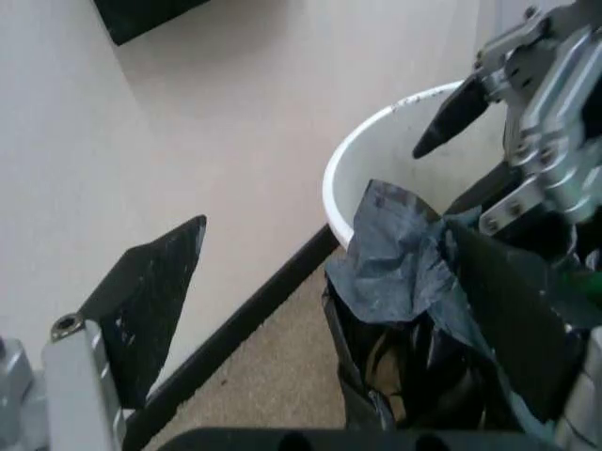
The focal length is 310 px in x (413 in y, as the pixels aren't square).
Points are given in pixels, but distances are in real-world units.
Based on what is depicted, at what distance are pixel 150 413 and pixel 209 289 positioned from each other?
0.174 m

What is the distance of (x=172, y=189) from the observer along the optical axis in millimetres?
443

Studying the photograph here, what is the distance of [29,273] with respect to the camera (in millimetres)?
359

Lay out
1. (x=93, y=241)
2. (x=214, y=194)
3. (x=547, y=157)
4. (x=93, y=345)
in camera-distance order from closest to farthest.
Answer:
(x=93, y=345) < (x=547, y=157) < (x=93, y=241) < (x=214, y=194)

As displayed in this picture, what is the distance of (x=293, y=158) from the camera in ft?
1.842

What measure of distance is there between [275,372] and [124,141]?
0.350 m

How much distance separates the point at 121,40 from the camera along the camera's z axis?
0.347m

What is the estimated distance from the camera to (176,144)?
1.416 ft

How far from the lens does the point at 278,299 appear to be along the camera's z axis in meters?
0.611

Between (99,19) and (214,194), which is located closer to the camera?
(99,19)

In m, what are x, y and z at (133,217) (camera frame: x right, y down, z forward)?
(-0.230, -0.011, 0.418)

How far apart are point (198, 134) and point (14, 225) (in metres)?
0.228

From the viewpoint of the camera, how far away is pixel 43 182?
0.349 metres

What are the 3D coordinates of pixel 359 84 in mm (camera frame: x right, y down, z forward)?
(124, -222, 622)

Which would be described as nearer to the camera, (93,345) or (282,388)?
(93,345)

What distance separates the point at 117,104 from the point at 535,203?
426 mm

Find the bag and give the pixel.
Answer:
(399,258)

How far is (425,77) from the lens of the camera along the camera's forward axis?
0.759 metres
